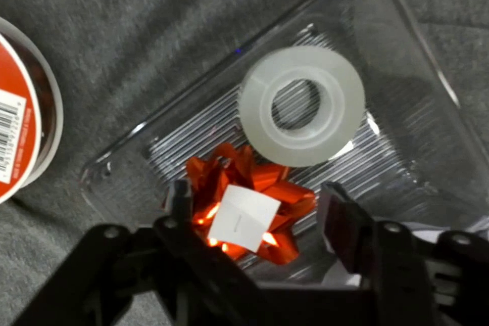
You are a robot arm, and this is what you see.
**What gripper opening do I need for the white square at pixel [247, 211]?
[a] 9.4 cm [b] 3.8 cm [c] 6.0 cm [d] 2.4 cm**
[d] 2.4 cm

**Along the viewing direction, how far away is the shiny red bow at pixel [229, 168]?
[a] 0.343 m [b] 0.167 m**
[b] 0.167 m

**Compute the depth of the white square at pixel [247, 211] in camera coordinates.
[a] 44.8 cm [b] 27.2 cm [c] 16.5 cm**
[c] 16.5 cm

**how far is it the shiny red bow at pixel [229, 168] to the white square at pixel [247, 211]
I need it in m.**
0.021 m

